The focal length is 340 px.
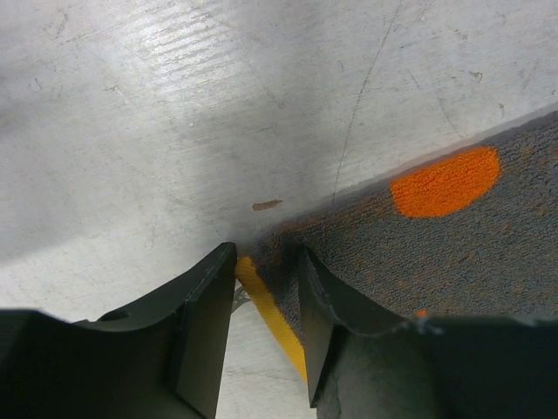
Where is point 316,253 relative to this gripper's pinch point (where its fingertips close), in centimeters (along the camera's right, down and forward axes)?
(2.3, 0.1, 0.4)

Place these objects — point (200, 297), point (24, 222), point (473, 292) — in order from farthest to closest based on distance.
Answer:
1. point (473, 292)
2. point (24, 222)
3. point (200, 297)

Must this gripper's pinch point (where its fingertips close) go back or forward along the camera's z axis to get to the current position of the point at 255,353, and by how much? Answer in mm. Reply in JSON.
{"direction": "forward", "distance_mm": 34}

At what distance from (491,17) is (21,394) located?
0.149m

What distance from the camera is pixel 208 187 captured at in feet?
0.452

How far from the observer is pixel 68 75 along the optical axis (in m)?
0.117

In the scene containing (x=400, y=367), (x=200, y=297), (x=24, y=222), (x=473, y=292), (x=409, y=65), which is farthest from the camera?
(x=473, y=292)

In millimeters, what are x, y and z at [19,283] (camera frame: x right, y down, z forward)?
(-119, 32, 157)

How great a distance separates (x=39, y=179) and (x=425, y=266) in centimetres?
16.8

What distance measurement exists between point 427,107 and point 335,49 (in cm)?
4.1

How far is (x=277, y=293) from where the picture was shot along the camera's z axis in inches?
6.40

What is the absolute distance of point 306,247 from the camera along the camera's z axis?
13.8 centimetres

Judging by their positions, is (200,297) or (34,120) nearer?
(200,297)

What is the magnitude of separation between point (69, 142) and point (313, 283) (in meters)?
0.104

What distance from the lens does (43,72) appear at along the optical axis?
0.116 metres

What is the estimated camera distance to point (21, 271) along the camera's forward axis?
15.4 centimetres

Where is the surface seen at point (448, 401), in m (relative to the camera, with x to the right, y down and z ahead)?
(0.015, 0.016, 0.029)

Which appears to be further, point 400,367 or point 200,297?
point 200,297

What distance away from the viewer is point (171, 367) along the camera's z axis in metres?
0.061

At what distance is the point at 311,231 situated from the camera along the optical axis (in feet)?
0.486

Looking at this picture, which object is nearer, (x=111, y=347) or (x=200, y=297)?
(x=111, y=347)

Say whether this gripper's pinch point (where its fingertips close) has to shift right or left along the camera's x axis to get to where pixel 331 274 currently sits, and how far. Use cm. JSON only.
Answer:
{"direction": "right", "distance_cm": 2.2}

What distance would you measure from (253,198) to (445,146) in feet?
0.257

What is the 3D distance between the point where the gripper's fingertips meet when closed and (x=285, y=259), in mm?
11

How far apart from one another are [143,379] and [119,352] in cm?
1.2

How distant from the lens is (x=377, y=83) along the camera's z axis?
0.397 feet

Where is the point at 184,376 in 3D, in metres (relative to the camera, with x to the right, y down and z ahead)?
(-0.019, 0.033, 0.070)
